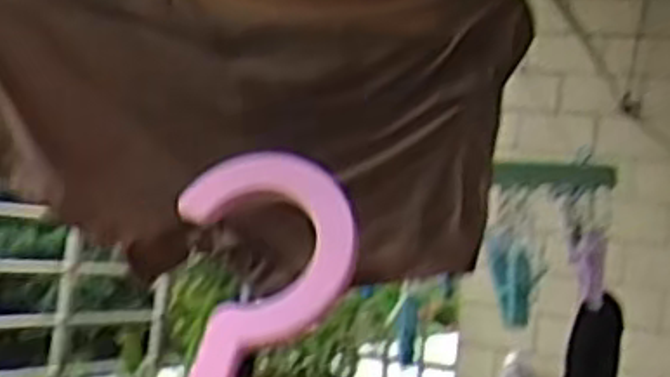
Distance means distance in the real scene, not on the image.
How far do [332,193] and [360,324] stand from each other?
206.8 cm

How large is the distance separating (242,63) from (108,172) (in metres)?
0.100

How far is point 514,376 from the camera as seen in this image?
2318 millimetres

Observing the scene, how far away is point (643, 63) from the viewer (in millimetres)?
2209

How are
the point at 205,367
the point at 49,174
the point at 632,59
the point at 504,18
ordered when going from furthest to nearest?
the point at 632,59 → the point at 504,18 → the point at 49,174 → the point at 205,367

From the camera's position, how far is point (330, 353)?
2.435 meters

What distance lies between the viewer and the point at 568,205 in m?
0.894

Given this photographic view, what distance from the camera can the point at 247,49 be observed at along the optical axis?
594 mm

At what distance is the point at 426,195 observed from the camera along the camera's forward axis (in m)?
0.627

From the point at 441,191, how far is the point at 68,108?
23.1 centimetres

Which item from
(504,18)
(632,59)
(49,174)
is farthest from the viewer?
(632,59)

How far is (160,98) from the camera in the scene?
0.592m

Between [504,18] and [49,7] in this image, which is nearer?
[49,7]

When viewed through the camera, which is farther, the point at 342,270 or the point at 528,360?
the point at 528,360

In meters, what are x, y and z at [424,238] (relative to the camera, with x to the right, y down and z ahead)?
(0.056, 0.031, 0.622)

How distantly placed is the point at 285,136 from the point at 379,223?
8.3 centimetres

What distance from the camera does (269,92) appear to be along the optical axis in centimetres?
59.5

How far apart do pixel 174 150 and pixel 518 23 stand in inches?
9.31

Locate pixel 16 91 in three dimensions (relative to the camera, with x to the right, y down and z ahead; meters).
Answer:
(-0.181, -0.056, 0.574)

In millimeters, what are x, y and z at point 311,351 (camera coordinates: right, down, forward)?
(-56, 395, 2453)

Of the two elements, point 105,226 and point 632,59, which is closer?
point 105,226

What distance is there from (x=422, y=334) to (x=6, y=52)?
208.6 cm

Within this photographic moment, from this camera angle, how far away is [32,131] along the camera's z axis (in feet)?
1.888
